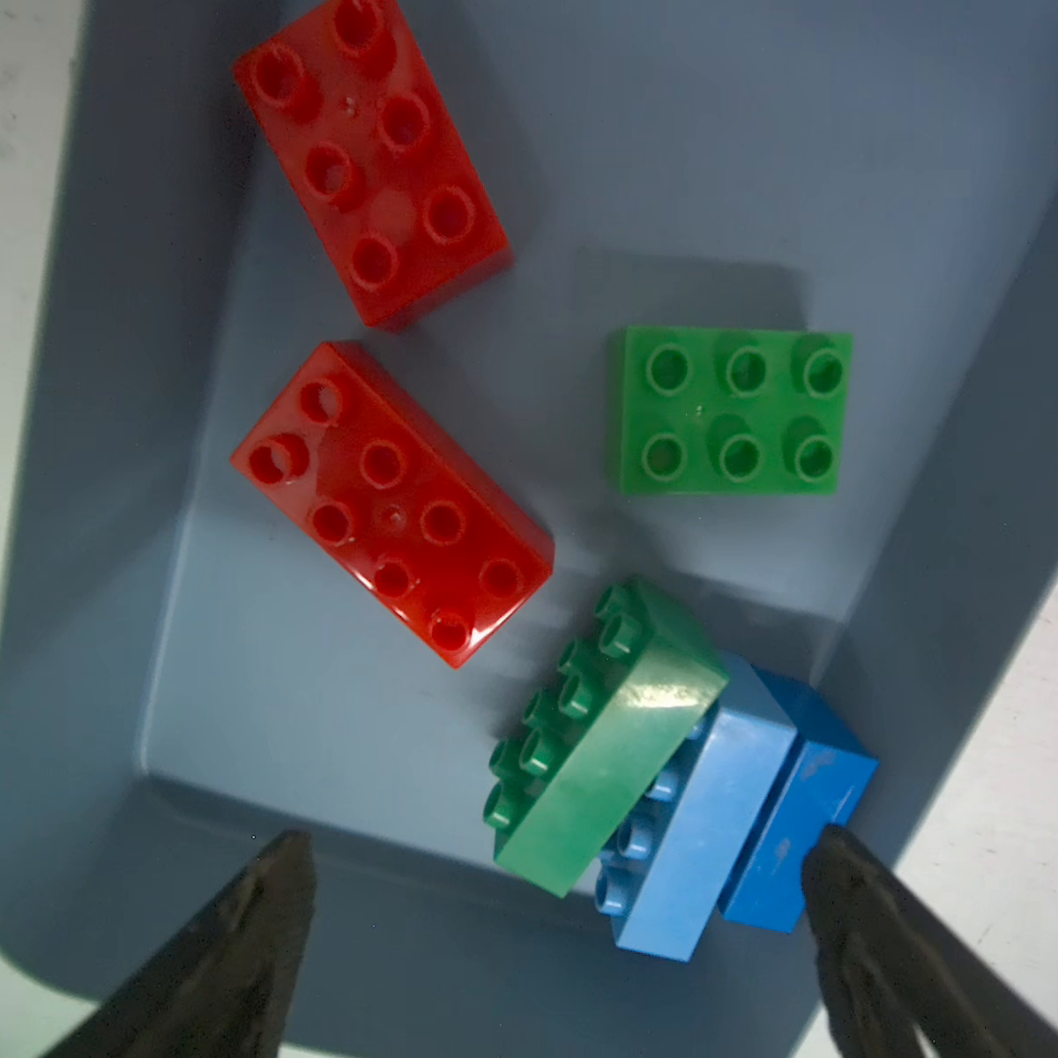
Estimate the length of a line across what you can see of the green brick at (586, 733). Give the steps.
True span ≈ 3.4 cm
Endpoints: (534, 696), (654, 781)
Apparent span = √((654 − 534)² + (781 − 696)²) = 147 px
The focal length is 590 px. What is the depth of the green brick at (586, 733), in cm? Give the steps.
Distance from the camera = focal length × true span / apparent span = 590 × 3.4 / 147 = 13.6 cm
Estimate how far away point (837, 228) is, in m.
0.136
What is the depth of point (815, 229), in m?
0.135
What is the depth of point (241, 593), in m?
0.148
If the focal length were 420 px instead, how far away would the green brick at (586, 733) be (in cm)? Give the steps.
Distance from the camera = focal length × true span / apparent span = 420 × 3.4 / 147 = 9.7 cm
